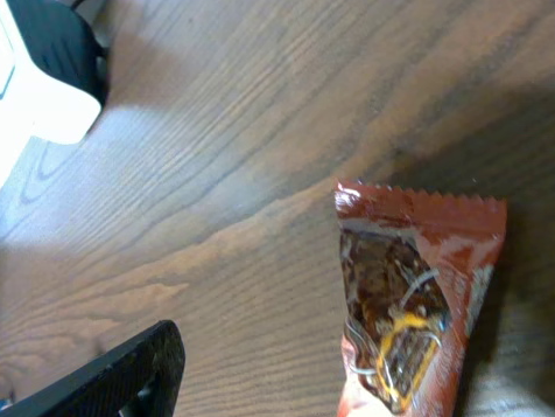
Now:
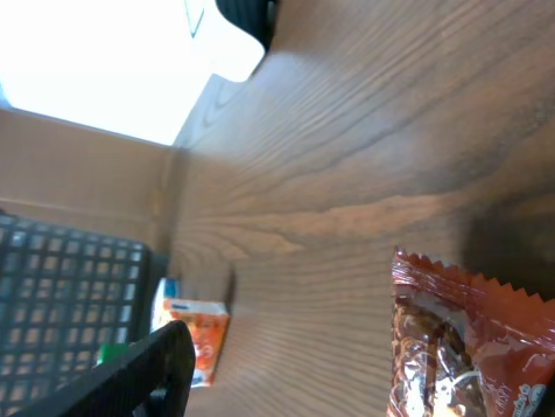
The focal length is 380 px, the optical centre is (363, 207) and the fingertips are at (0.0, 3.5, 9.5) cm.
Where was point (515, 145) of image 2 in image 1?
[365, 129]
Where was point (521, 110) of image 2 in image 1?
[363, 102]
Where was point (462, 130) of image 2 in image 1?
[320, 129]
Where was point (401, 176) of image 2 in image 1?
[276, 182]
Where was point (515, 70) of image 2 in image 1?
[352, 75]
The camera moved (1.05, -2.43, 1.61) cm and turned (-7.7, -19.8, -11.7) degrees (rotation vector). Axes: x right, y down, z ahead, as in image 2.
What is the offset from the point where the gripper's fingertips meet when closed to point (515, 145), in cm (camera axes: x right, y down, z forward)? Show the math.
Match in image 1: (365, 129)
Lens distortion: small
Without the rotation = (365, 129) rotated by (7.7, 19.8, 11.7) degrees = (528, 83)
Disparity in y = 83 − 145 = -62 px
Pixels from centre = 83 − 207 = -124 px
Depth = (focal length × move down − pixels from centre × move ahead) / disparity = (380 × (-2.43) − (-124) × 1.61) / (-62) = (-923.4 − (-199.64)) / (-62) = -723.76 / (-62) = 11.7 cm
Right of the camera = (x − centre x) × depth / focal length = (515 − 363) × 11.7 / 380 = 4.7 cm
Down from the camera = (y − centre y) × depth / focal length = (145 − 207) × 11.7 / 380 = -1.9 cm
Offset = (right, down, depth) − fingertips = (4.7, -1.9, 11.7) − (0.0, 3.5, 9.5) = (4.7, -5.4, 2.2) cm
If I closed now, would that point be between the fingertips? no
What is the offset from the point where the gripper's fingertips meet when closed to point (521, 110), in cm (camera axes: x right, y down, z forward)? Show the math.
Match in image 1: (363, 102)
Lens distortion: small
Without the rotation = (363, 102) rotated by (7.7, 19.8, 11.7) degrees = (533, 51)
Disparity in y = 51 − 110 = -59 px
Pixels from centre = 51 − 207 = -156 px
Depth = (focal length × move down − pixels from centre × move ahead) / disparity = (380 × (-2.43) − (-156) × 1.61) / (-59) = (-923.4 − (-251.16)) / (-59) = -672.24 / (-59) = 11.4 cm
Right of the camera = (x − centre x) × depth / focal length = (521 − 363) × 11.4 / 380 = 4.7 cm
Down from the camera = (y − centre y) × depth / focal length = (110 − 207) × 11.4 / 380 = -2.9 cm
Offset = (right, down, depth) − fingertips = (4.7, -2.9, 11.4) − (0.0, 3.5, 9.5) = (4.7, -6.4, 1.9) cm
If I closed now, would that point be between the fingertips? no
